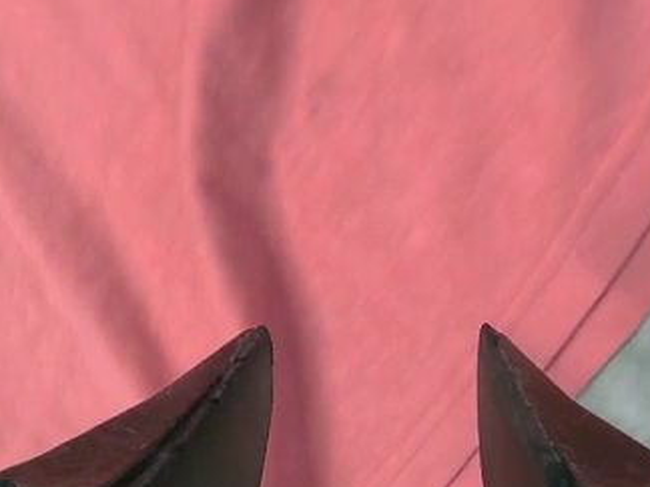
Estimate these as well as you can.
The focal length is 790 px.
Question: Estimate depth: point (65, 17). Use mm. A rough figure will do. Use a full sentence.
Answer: In camera coordinates, point (65, 17) has a depth of 272 millimetres.

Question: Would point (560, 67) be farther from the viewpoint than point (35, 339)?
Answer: no

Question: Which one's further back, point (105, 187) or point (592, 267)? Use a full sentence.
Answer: Seen from the camera, of point (105, 187) and point (592, 267) the further one is point (105, 187).

